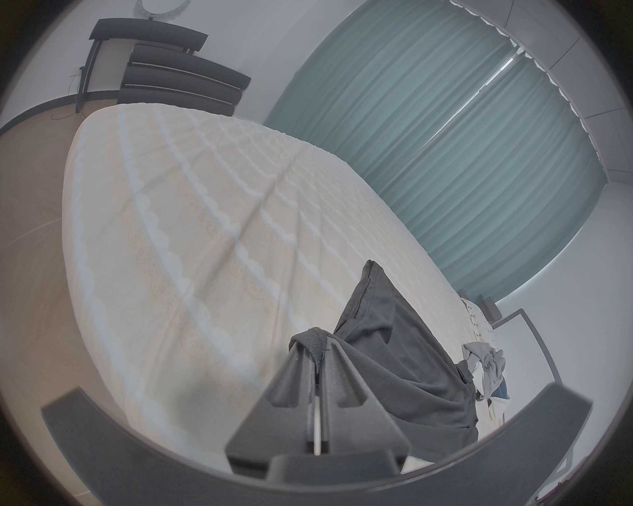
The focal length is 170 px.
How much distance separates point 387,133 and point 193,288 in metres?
1.765

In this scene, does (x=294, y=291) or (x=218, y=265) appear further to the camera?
(x=294, y=291)

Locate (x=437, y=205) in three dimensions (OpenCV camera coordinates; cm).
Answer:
(106.2, -41.5, 128.2)

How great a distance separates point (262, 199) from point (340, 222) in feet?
0.652

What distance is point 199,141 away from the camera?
0.241 metres

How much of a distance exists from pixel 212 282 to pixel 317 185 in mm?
403

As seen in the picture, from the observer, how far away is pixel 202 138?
252 mm

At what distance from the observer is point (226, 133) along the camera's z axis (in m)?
0.318

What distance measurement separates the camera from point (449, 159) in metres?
1.102

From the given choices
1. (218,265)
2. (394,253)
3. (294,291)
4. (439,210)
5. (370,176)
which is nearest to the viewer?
(218,265)

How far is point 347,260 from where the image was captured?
314mm

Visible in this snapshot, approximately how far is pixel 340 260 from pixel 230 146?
0.324 meters

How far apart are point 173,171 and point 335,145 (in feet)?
5.657

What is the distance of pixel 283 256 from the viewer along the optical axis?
218mm

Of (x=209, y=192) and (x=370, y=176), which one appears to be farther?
(x=370, y=176)

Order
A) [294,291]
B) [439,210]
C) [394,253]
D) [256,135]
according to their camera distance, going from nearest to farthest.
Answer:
[294,291]
[256,135]
[394,253]
[439,210]

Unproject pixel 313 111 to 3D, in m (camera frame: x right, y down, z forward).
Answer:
(-0.031, -1.515, 1.505)

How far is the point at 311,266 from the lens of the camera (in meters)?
0.241

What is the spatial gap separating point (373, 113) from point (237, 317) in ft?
6.092

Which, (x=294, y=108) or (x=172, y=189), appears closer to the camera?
(x=172, y=189)

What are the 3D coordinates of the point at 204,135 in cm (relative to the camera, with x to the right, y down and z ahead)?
(-22.0, -23.3, 26.1)

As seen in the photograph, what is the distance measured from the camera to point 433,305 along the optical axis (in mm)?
516

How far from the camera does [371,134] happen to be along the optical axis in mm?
1350
